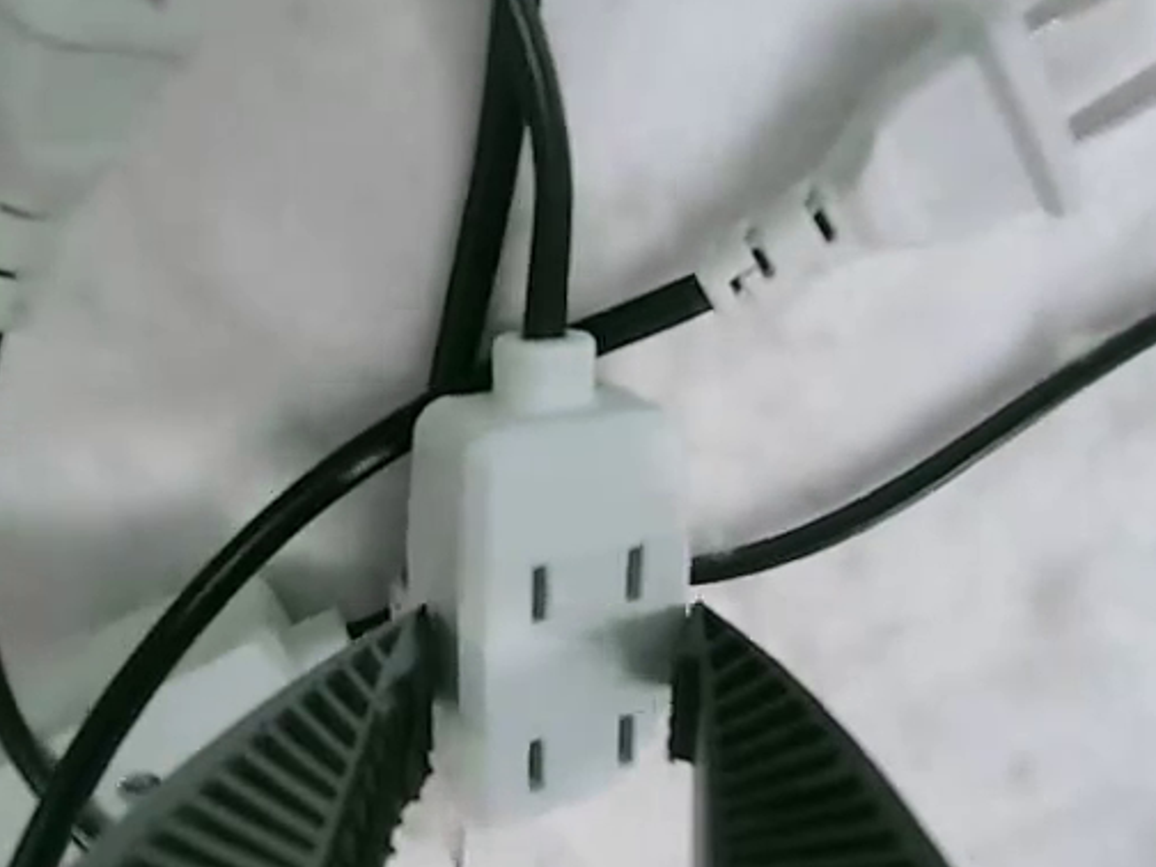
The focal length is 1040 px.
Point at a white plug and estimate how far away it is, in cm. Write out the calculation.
Pixel: (964, 145)
Edge pixels: (917, 50), (973, 232)
Apparent span = sqrt((973 - 917)^2 + (232 - 50)^2) = 190 px
Actual span ≈ 2.0 cm
Depth = focal length * actual span / apparent span = 1040 * 2.0 / 190 = 10.9 cm
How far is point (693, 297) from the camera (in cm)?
11.8
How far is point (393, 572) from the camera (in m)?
0.14
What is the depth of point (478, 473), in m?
0.11
